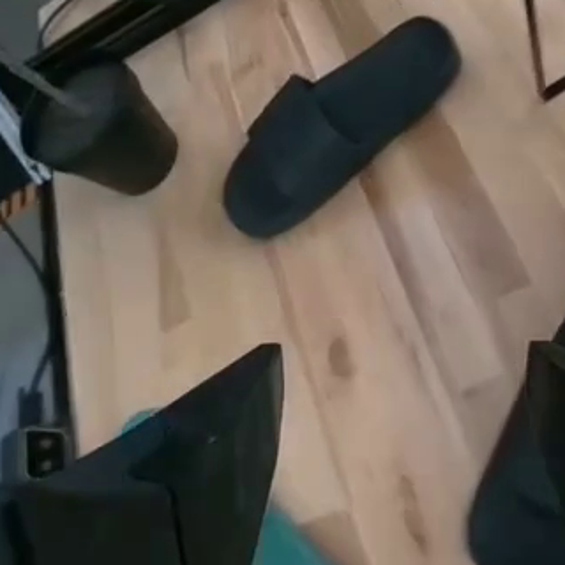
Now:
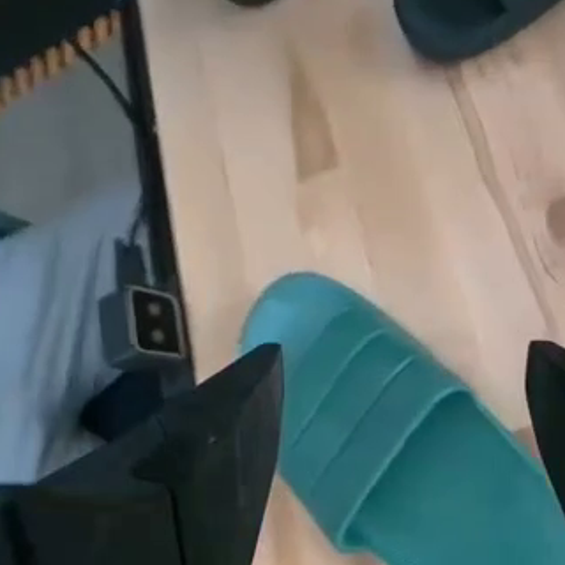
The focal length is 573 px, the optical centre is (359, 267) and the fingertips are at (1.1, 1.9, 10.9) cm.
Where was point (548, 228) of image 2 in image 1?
[328, 363]
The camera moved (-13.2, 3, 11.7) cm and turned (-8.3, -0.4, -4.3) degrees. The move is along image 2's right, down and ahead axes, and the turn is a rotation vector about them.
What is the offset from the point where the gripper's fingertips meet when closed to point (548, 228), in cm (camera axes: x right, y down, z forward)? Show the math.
In image 1: (328, 363)
Lens distortion: small
Corrected for the turn = (328, 363) rotated by (8.3, 0.4, 4.3) degrees = (328, 277)
Disparity in x = 328 - 548 = -220 px
Pixels from centre = 328 - 359 = -31 px
Depth = (focal length * move right - pixels from centre * move ahead) / disparity = (573 * (-13.2) - (-31) * 11.7) / (-220) = (-7563.6 - (-362.7)) / (-220) = -7200.9 / (-220) = 32.7 cm
Right of the camera = (x - centre x) * depth / focal length = (548 - 359) * 32.7 / 573 = 10.8 cm
Down from the camera = (y - centre y) * depth / focal length = (228 - 267) * 32.7 / 573 = -2.2 cm
From the fingertips = (right, down, depth) - fingertips = (10.8, -2.2, 32.7) - (1.1, 1.9, 10.9) = (9.7, -4.1, 21.8) cm
If I closed now, would that point be between the fingertips? no
